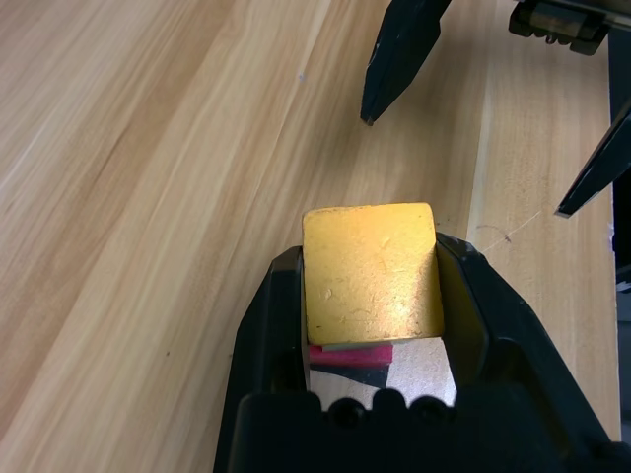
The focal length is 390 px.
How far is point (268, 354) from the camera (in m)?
0.084
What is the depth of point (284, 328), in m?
0.091
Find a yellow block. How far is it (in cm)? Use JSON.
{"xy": [371, 266], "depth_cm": 11.6}
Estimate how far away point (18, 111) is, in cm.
26.4
